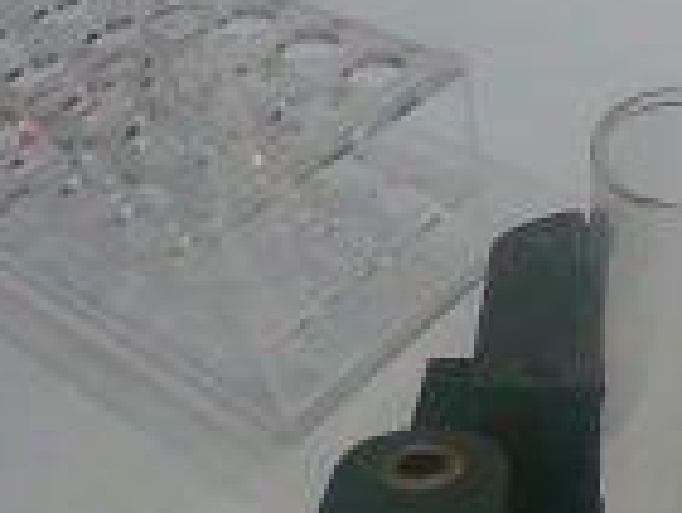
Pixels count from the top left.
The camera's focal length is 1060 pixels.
Operator: Is the surface at (573, 79) in front of the surface at (389, 244), as seen from the camera? Reply YES or NO.
Robot: NO
Operator: Is the surface at (103, 389) in front of the surface at (452, 162), as seen from the camera? Reply YES or NO.
Robot: YES
Operator: At what distance from the camera does the surface at (55, 50) appear?
Robot: ~0.304 m
Operator: Estimate how far from the lens the surface at (384, 60) is.
Robot: ~0.280 m
